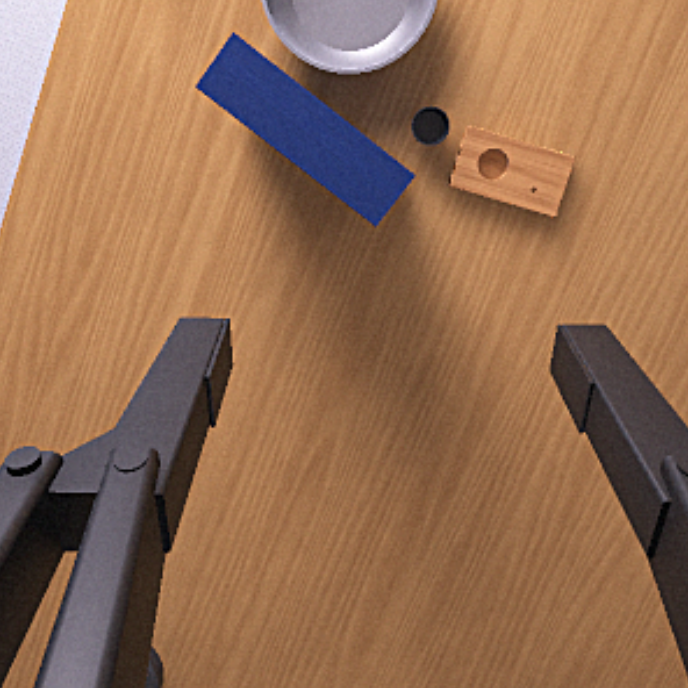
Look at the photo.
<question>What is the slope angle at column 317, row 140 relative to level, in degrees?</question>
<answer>0</answer>
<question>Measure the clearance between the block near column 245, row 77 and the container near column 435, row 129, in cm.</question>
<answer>2.6</answer>
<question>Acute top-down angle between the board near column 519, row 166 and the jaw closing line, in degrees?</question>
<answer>15</answer>
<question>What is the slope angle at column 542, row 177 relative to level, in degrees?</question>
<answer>1</answer>
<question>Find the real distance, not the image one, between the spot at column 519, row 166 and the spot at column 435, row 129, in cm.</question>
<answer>7.5</answer>
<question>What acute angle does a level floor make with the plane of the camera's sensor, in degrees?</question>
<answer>15</answer>
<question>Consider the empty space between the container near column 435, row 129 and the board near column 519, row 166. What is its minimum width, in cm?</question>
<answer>1.5</answer>
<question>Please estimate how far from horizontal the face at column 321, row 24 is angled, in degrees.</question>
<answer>1</answer>
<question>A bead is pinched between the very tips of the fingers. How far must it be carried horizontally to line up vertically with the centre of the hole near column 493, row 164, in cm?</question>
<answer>10.2</answer>
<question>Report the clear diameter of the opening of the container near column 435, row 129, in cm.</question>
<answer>2.9</answer>
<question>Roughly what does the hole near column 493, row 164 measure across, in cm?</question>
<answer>2.6</answer>
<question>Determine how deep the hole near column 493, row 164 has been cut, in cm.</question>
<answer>0.9</answer>
